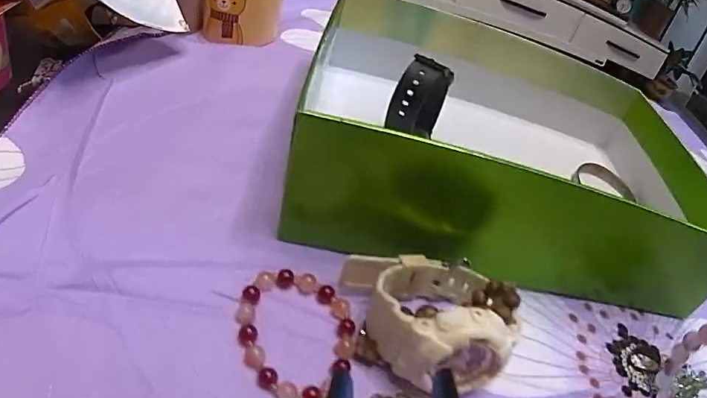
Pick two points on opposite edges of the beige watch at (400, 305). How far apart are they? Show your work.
Real size ≈ 8.2 cm
Edges: (340, 276), (508, 359)
Size in pixels = √((508 − 340)² + (359 − 276)²) = 187 px
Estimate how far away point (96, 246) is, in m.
0.184
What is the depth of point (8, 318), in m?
0.145
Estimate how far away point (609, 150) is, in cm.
39.6
